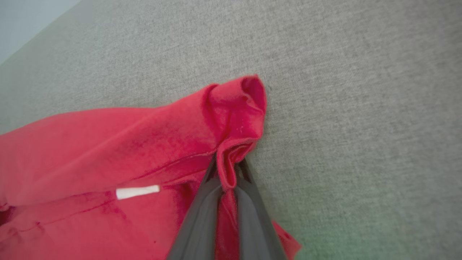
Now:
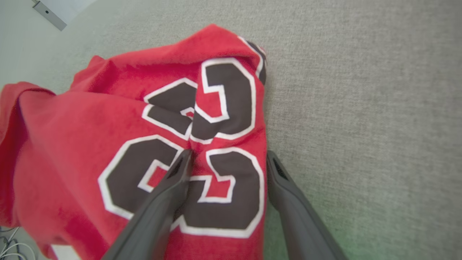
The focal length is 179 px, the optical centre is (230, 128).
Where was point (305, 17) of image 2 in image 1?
[92, 66]
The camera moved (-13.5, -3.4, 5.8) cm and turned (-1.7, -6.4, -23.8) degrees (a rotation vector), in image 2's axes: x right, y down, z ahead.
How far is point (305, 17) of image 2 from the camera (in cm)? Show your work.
Match in image 1: (92, 66)
Lens distortion: small
With the camera's turn undone = (92, 66) rotated by (1.7, 6.4, 23.8) degrees = (154, 20)
Shift in x = 154 - 305 = -151 px
Pixels from centre = 154 - 230 = -76 px
Depth = (focal length * move right - pixels from centre * move ahead) / shift = (179 * (-13.5) - (-76) * 5.8) / (-151) = (-2416.5 - (-440.8)) / (-151) = -1975.7 / (-151) = 13.1 cm
